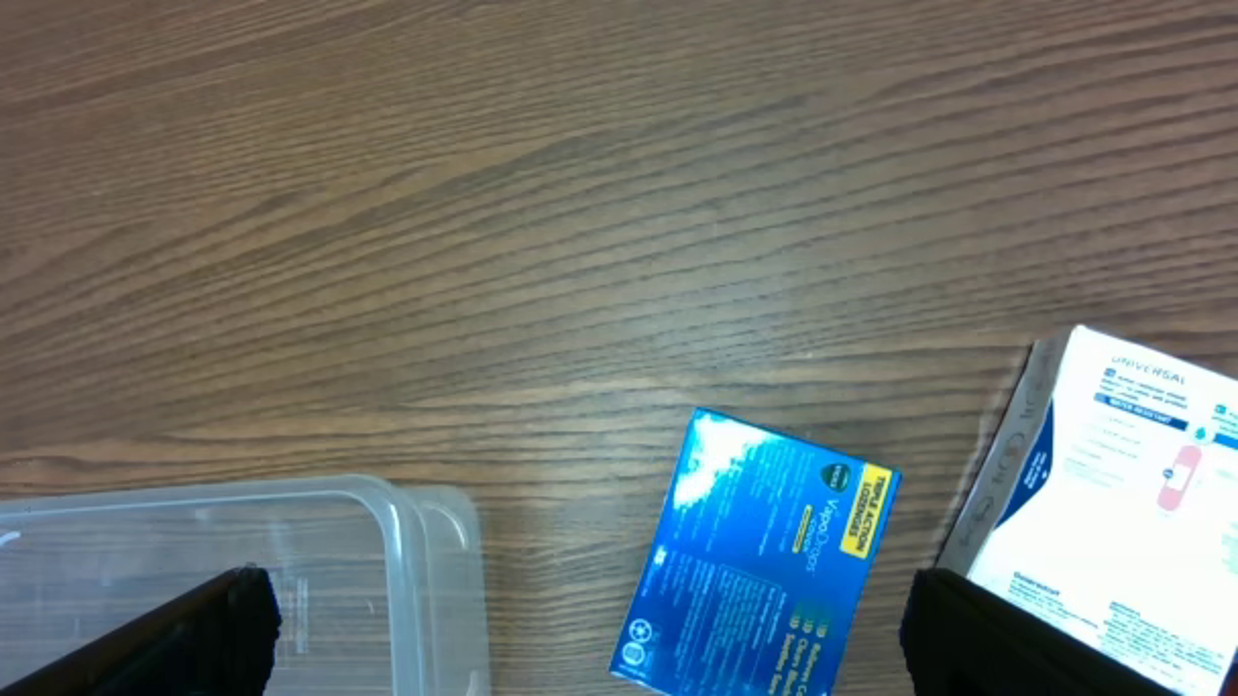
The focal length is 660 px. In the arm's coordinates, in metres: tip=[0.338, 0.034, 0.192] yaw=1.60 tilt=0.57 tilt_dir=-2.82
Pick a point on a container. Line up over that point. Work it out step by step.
Container: pixel (53, 566)
Spot straight below the gripper: (660, 499)
Gap right in the picture ≈ -0.326 m
Gap up in the picture ≈ -0.046 m
Picture right, in the arm's axes = (cos(yaw), sin(yaw)) = (cos(1.60), sin(1.60)) = (-0.029, 1.000)
Picture up, in the arm's axes = (-sin(yaw), cos(yaw)) = (-1.000, -0.029)
Move = gap right × picture right + gap up × picture up = -0.326 × (-0.029, 1.000) + (-0.046) × (-1.000, -0.029) = (0.055, -0.325) m
Target = tip + move = (0.338, 0.034) + (0.055, -0.325) = (0.393, -0.291) m
Distance to move = √(0.055² + (-0.325)²) = 0.330 m
Lined up already (within 0.02 m)? 0.330 ≥ 0.02, so no
